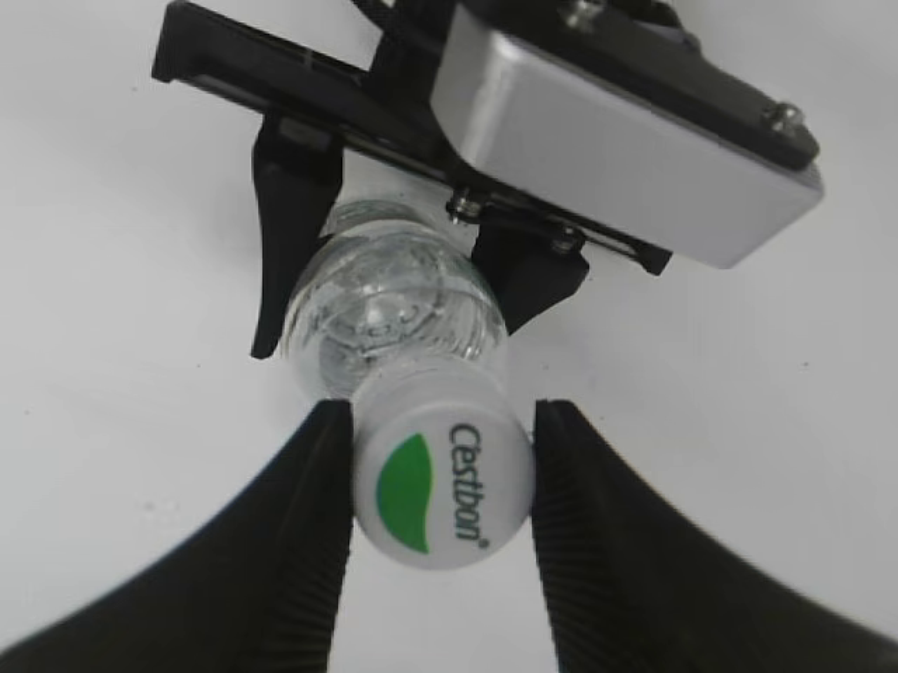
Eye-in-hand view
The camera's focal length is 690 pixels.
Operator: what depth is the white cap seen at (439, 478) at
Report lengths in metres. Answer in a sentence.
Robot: The z-distance from the camera to the white cap seen at (439, 478) is 0.110 m.
